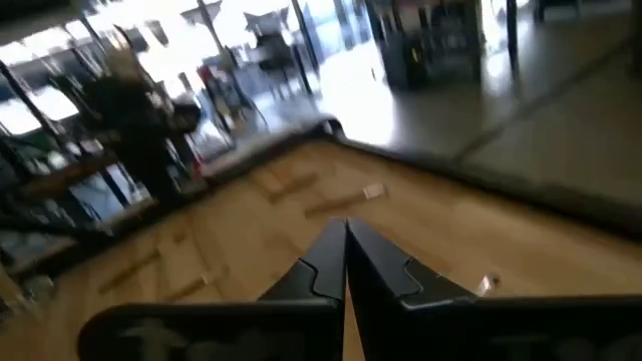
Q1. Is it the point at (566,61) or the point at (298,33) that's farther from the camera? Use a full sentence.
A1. In terms of distance to the camera, between the point at (566,61) and the point at (298,33) the larger belongs to the point at (298,33).

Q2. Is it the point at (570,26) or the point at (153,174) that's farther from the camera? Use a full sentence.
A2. In terms of distance to the camera, between the point at (570,26) and the point at (153,174) the larger belongs to the point at (570,26).

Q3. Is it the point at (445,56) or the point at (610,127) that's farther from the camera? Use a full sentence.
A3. In terms of distance to the camera, between the point at (445,56) and the point at (610,127) the larger belongs to the point at (445,56).

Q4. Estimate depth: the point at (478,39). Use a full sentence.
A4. Relative to the camera, the point at (478,39) sits at a depth of 304 centimetres.

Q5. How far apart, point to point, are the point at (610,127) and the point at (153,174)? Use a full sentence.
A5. The estimated distance from the point at (153,174) to the point at (610,127) is 236 centimetres.

